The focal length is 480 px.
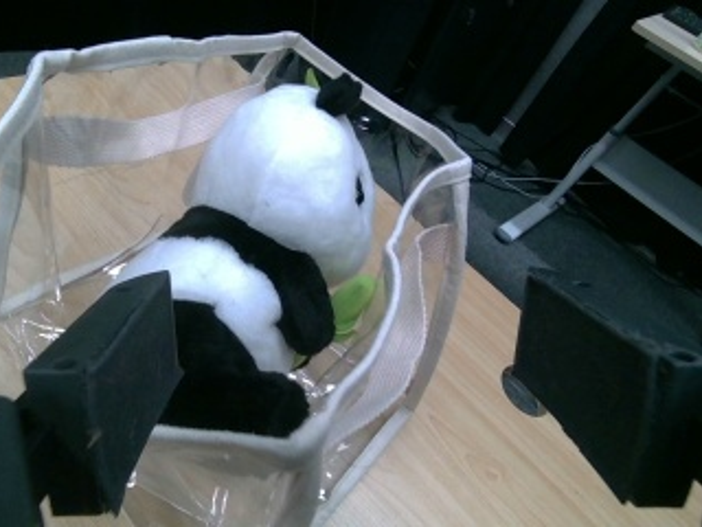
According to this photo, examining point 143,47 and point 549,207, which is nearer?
point 143,47

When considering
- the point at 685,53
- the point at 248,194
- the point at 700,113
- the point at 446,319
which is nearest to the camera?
the point at 248,194

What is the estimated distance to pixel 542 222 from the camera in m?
1.903

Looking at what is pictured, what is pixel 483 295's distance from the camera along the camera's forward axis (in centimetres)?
50.0

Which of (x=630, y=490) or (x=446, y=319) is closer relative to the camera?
(x=630, y=490)

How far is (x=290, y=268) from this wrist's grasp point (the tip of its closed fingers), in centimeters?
12.2

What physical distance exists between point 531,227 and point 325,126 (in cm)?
175.1

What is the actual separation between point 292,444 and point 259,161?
0.488ft

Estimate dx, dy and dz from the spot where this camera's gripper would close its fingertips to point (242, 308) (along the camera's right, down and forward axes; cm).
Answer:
(-4.7, 1.3, 9.5)

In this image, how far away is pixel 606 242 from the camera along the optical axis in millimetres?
1977

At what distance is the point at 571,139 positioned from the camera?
193.1 cm

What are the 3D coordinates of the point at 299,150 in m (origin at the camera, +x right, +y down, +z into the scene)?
(-0.026, -0.055, 0.231)

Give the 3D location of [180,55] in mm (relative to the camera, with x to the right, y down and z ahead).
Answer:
(-87, -105, 235)

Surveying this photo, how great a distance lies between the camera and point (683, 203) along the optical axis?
170.2 cm

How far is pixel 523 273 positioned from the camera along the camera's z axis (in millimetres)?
1648

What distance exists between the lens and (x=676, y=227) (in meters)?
1.723

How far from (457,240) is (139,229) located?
268mm

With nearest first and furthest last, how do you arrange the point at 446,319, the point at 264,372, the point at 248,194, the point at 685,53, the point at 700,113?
the point at 264,372, the point at 248,194, the point at 446,319, the point at 685,53, the point at 700,113

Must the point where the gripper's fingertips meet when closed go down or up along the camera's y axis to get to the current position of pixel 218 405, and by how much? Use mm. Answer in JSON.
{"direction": "down", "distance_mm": 51}

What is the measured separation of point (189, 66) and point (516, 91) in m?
1.973

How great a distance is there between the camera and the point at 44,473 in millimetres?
59

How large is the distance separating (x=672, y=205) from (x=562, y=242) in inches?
13.94

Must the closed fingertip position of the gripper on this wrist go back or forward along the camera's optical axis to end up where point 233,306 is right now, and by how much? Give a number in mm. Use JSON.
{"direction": "forward", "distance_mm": 93}

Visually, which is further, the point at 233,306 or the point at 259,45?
the point at 259,45

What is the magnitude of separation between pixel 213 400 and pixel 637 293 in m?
1.961

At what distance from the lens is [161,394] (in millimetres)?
85

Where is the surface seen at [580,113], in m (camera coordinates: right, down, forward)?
(0.853, -0.564, 1.863)
